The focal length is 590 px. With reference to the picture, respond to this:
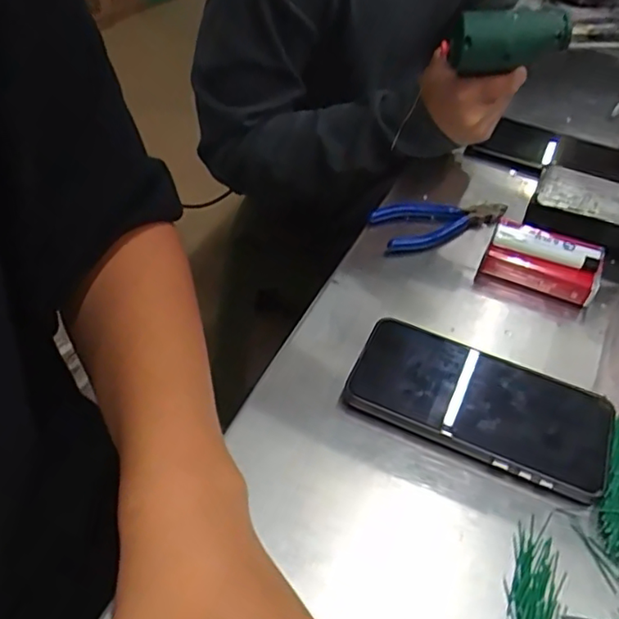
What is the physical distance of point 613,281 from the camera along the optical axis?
1.677ft

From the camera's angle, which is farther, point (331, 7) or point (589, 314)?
point (331, 7)

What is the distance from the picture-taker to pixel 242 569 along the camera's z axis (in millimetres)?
231

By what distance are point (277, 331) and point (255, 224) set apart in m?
0.189

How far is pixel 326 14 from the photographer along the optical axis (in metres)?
0.595

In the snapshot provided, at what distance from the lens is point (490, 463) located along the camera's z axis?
0.357 meters

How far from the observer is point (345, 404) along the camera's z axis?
387 millimetres

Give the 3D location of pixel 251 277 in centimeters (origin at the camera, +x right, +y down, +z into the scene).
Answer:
(-9.9, -5.5, 101.6)

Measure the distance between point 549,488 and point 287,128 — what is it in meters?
0.430

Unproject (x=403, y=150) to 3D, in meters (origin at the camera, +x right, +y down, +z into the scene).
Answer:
(0.093, -0.158, 0.589)

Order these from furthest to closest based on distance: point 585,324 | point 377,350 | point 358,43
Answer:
1. point 358,43
2. point 585,324
3. point 377,350

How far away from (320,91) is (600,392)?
1.338 feet

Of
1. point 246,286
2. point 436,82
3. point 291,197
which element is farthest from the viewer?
point 246,286

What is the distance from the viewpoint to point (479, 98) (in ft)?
1.718

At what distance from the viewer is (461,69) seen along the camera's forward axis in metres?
0.520

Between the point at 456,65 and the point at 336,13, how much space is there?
157mm

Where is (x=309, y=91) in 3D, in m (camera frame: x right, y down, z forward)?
(0.000, -0.233, 0.633)

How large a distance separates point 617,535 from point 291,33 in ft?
1.687

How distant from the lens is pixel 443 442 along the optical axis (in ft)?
1.204

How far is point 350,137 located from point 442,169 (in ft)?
0.353

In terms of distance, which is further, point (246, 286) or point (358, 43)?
point (246, 286)

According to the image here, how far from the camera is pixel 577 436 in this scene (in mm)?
362

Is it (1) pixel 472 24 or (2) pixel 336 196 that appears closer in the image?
(1) pixel 472 24
